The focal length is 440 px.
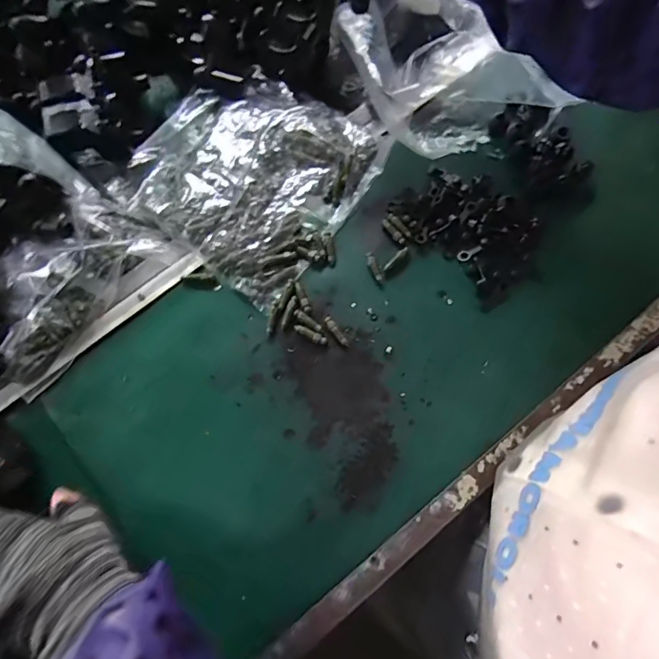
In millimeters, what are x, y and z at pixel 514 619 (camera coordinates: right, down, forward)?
(95, 148, 224)

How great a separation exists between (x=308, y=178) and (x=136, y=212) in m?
0.158

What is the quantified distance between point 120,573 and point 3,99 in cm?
45.6

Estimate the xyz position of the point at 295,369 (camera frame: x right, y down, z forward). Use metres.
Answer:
(-0.028, 0.033, 0.366)

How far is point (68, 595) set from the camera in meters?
0.224

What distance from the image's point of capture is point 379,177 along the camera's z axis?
395 mm

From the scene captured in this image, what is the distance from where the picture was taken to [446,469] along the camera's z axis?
34.2cm

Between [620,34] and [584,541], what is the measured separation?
0.292 m

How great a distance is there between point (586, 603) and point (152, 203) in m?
0.405

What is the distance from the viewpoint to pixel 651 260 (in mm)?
383

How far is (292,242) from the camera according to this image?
0.384 metres

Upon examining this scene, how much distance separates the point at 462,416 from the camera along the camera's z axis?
0.353 meters

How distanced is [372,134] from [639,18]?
0.683 ft

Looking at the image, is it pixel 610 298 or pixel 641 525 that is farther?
pixel 610 298

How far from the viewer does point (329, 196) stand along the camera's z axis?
0.400m

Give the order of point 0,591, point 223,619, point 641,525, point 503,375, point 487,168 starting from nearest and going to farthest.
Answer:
point 641,525 → point 0,591 → point 223,619 → point 503,375 → point 487,168

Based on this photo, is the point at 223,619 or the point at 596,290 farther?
the point at 596,290

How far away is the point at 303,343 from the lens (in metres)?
0.369

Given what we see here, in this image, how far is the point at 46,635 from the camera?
0.723 ft

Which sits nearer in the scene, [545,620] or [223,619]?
[545,620]

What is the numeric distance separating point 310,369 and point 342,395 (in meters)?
0.034

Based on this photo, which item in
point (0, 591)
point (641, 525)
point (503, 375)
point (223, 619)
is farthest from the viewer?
point (503, 375)

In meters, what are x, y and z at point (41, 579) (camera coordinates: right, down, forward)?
(-0.146, 0.127, 0.224)
